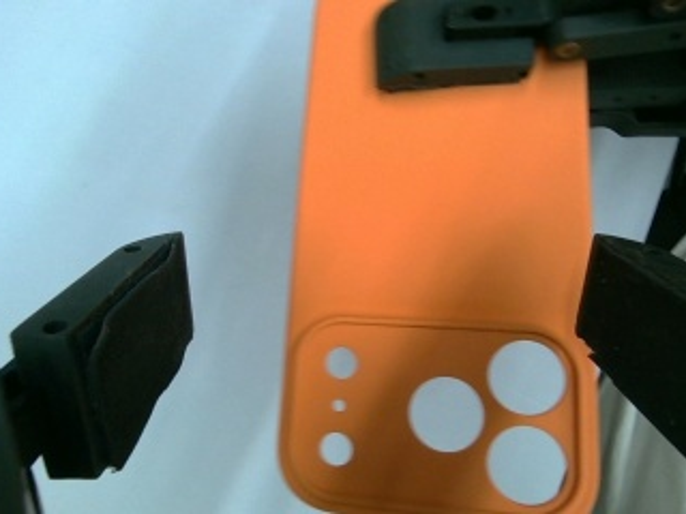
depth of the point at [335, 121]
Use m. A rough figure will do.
Looks like 0.12 m.
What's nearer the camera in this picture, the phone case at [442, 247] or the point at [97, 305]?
The point at [97, 305] is closer to the camera.
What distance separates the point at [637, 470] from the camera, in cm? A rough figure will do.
24 cm or so.
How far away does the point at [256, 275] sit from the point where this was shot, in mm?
It's about 214 mm away.
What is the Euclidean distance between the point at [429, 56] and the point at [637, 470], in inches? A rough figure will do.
Around 10 in, point to point.
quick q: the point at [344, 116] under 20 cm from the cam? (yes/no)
Yes.
